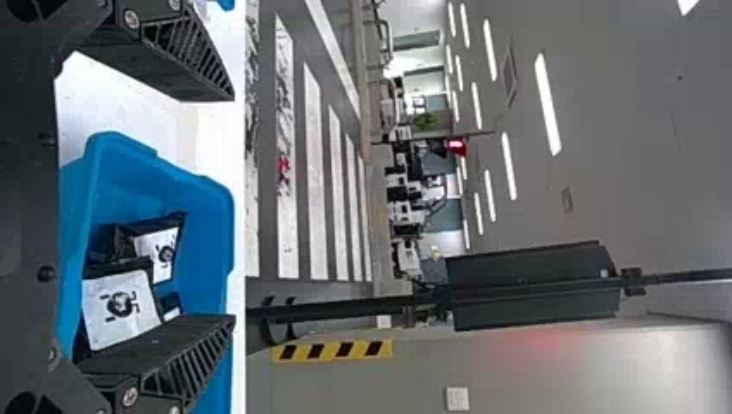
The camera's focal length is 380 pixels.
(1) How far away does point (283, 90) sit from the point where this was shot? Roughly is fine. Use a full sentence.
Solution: From the viewpoint of this photo, point (283, 90) is 320 cm away.
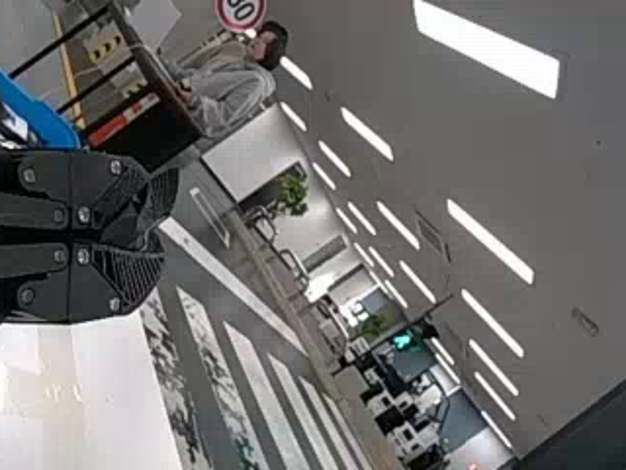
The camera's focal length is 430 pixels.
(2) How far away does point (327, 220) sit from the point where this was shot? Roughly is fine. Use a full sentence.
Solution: From the viewpoint of this photo, point (327, 220) is 778 cm away.
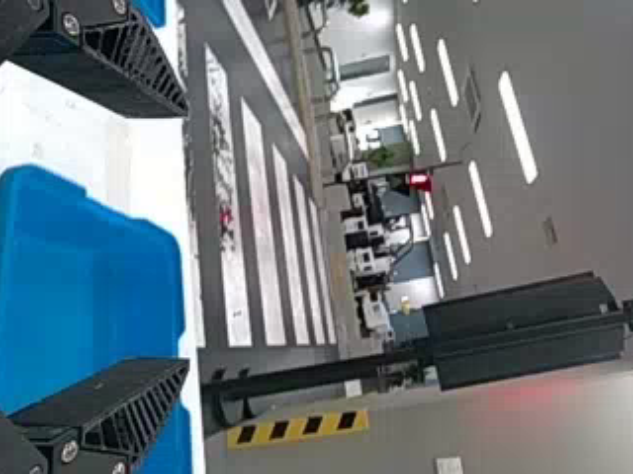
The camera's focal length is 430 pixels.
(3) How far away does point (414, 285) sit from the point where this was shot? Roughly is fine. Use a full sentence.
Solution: From the viewpoint of this photo, point (414, 285) is 883 cm away.
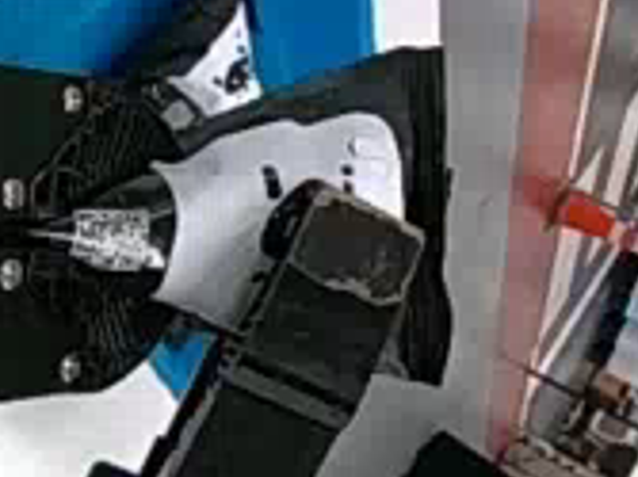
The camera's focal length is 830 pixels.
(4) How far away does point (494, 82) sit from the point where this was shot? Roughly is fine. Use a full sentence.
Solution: From the viewpoint of this photo, point (494, 82) is 323 cm away.
